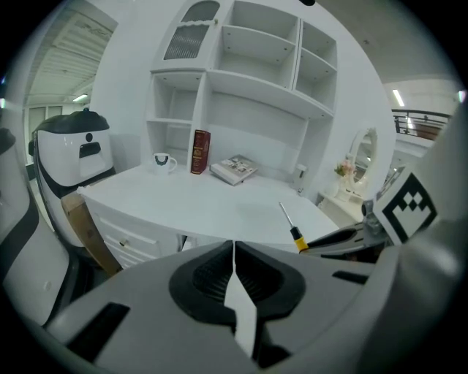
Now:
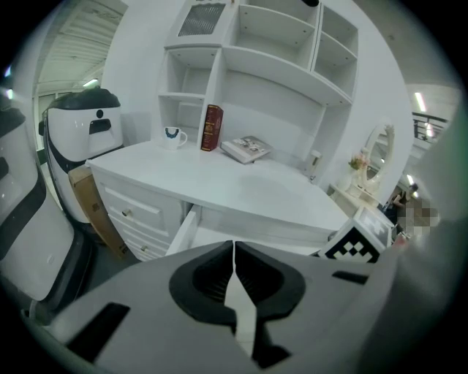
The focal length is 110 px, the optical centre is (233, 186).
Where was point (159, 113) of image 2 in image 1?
[148, 138]
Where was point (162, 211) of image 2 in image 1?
[159, 242]
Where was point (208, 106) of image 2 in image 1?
[196, 131]
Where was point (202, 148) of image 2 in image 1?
[191, 172]
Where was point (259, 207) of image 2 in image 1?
[250, 232]
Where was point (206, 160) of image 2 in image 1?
[196, 184]
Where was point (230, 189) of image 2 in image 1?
[222, 217]
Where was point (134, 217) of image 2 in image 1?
[131, 246]
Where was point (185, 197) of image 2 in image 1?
[180, 231]
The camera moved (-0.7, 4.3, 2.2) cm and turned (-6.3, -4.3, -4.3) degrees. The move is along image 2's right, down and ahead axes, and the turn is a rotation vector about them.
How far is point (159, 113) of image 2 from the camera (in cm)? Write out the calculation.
In image 1: (148, 138)
Lens distortion: too large to triangulate
Depth by eye ≈ 46.9 cm
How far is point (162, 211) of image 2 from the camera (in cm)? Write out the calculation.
In image 1: (159, 242)
Lens distortion: too large to triangulate
Depth by eye ≈ 25.7 cm
